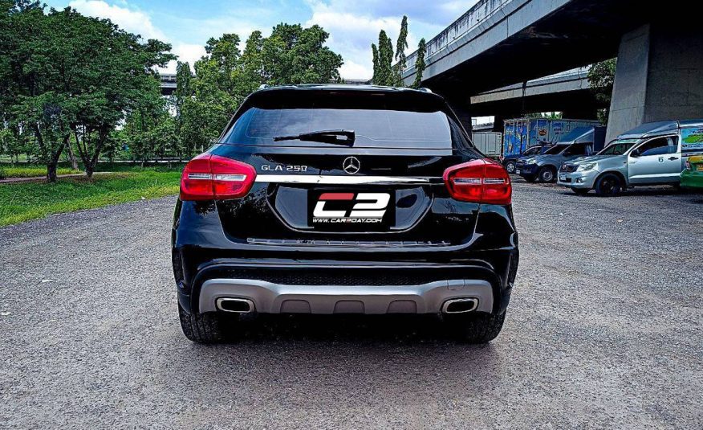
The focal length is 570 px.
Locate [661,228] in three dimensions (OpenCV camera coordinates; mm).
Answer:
(5256, 231, 9625)

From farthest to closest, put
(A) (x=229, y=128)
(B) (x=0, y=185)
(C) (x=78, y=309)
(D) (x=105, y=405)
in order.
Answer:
(B) (x=0, y=185), (C) (x=78, y=309), (A) (x=229, y=128), (D) (x=105, y=405)

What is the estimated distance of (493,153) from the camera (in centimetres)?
3834

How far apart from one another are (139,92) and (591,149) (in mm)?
23180

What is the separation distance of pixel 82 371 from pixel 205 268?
102cm

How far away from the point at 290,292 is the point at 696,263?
19.0 ft

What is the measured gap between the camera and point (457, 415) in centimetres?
268

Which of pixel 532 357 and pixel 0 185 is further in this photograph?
pixel 0 185

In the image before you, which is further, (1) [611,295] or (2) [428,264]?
(1) [611,295]

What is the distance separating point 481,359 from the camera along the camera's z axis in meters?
3.40

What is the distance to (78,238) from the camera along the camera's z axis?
812cm

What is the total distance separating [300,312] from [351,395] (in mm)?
497

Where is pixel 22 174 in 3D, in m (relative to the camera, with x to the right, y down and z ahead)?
(-21.04, -2.62, 36.38)

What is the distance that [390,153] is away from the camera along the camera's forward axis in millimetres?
2936

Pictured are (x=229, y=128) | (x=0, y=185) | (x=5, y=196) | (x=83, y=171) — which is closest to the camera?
(x=229, y=128)

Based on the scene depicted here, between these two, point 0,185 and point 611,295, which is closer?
point 611,295

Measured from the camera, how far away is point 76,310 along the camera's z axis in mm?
4402

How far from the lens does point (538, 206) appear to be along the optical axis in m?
12.9

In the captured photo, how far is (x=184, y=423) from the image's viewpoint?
8.48 ft

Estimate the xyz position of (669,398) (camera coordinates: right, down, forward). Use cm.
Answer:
(162, 93, 289)

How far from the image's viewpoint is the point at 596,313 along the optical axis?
4.48m

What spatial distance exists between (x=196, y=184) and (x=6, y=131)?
109 feet

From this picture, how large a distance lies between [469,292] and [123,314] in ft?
9.02
